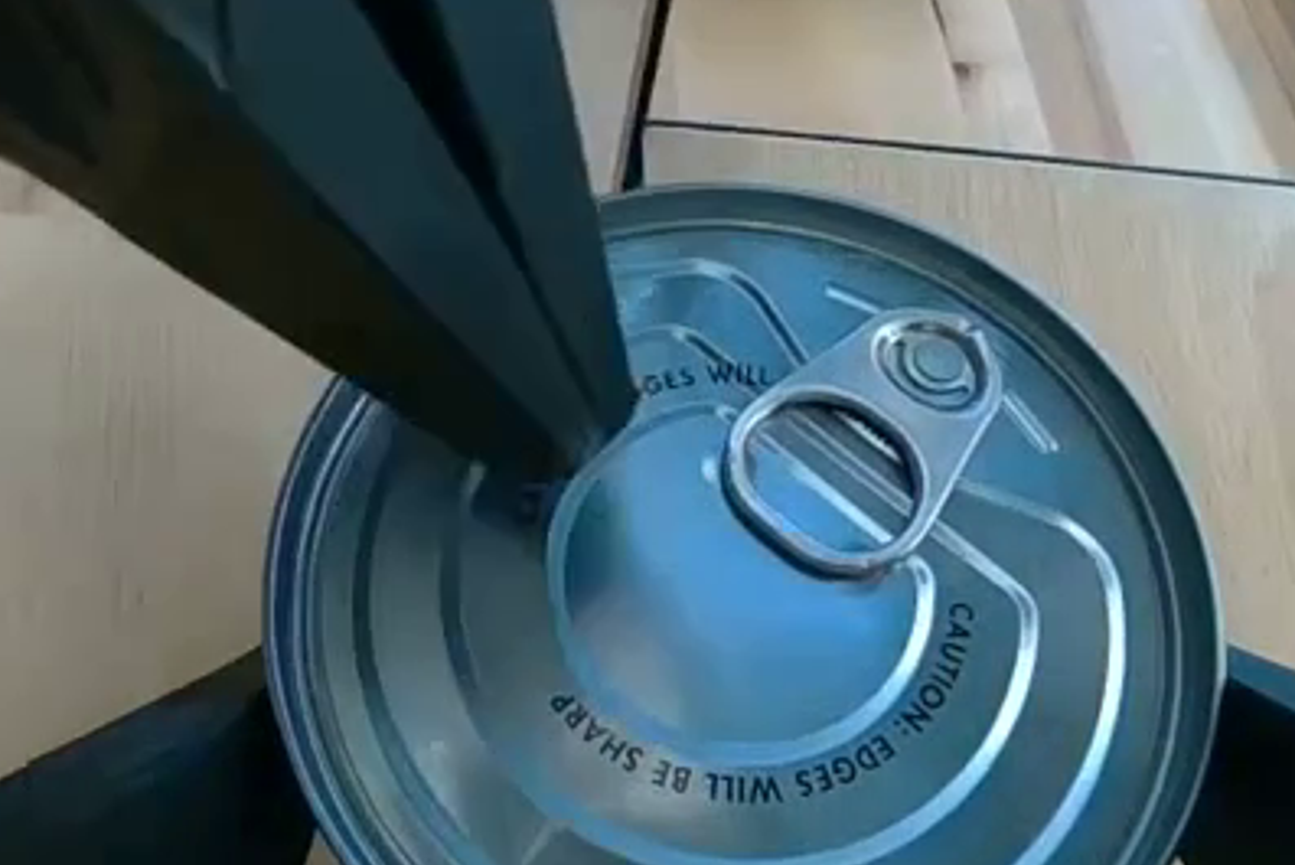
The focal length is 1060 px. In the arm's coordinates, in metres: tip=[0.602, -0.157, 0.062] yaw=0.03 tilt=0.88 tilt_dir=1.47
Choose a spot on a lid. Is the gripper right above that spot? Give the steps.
Lid: pixel (709, 631)
Spot straight below the gripper: (745, 673)
Gap right in the image ≈ -0.007 m
Gap up in the image ≈ -0.003 m
Image right, in the arm's axes = (cos(yaw), sin(yaw)) = (cos(0.03), sin(0.03)) = (1.000, 0.030)
Image up, in the arm's axes = (-sin(yaw), cos(yaw)) = (-0.030, 1.000)
Move = gap right × image right + gap up × image up = -0.007 × (1.000, 0.030) + (-0.003) × (-0.030, 1.000) = (-0.007, -0.003) m
Goal = tip + move = (0.602, -0.157) + (-0.007, -0.003) = (0.595, -0.160) m
Length of the move = √((-0.007)² + (-0.003)²) = 0.008 m
Lined up (within 0.02 m)? 0.008 < 0.02, so yes
